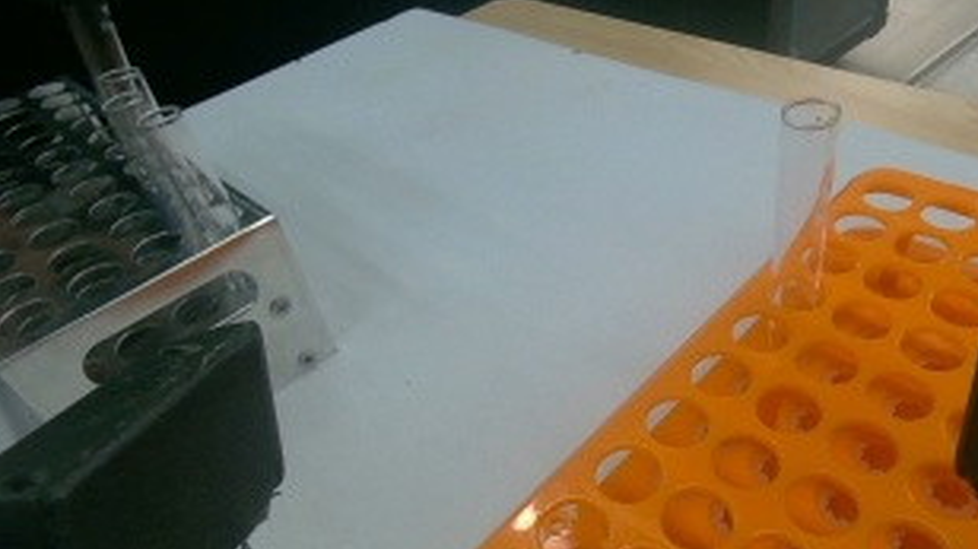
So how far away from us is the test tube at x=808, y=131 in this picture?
About 17.9 centimetres.

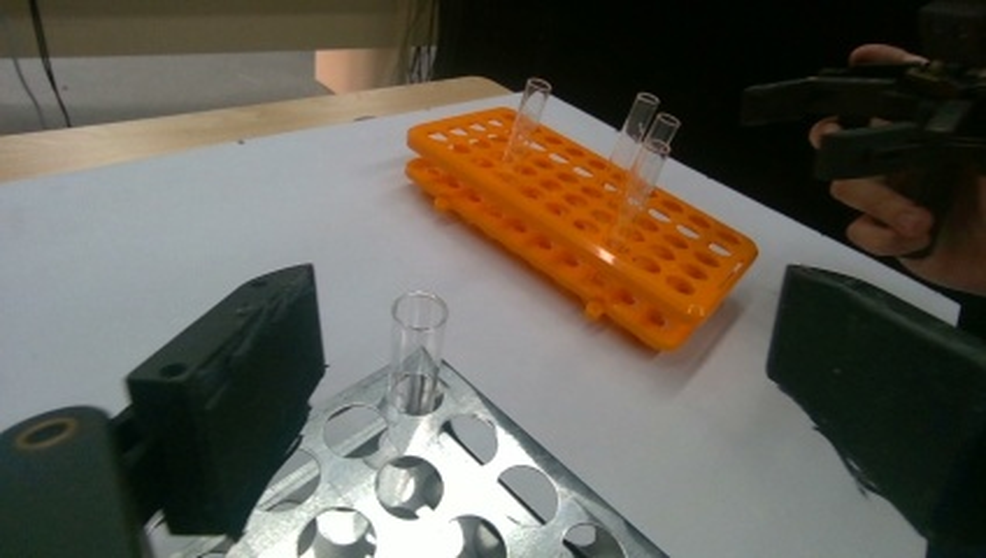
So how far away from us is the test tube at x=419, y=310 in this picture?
About 14.1 centimetres.

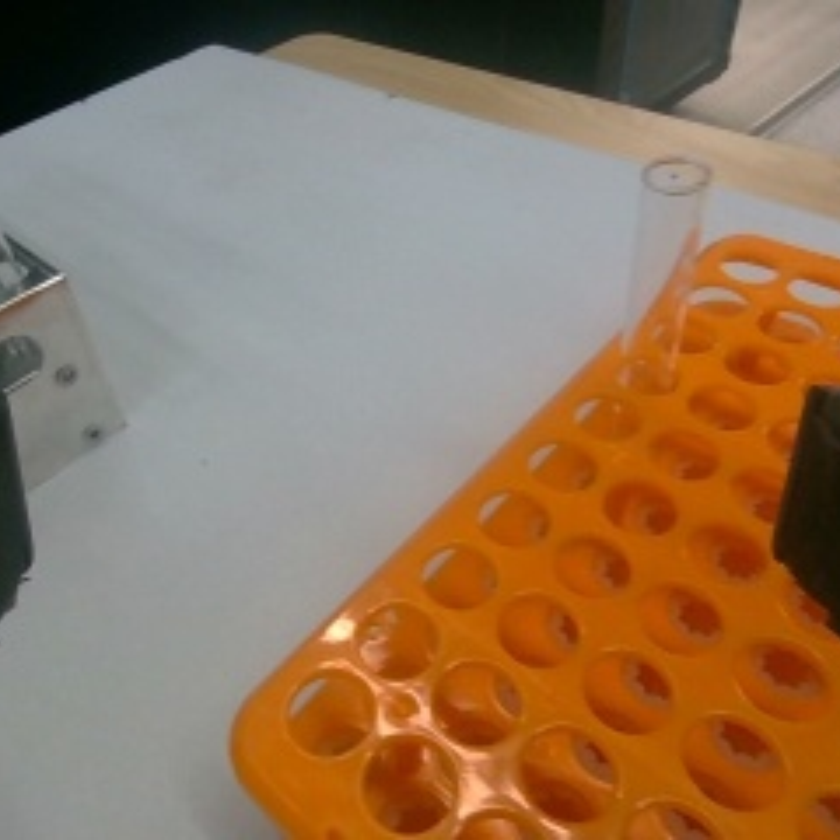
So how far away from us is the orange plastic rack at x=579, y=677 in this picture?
About 16.3 centimetres.

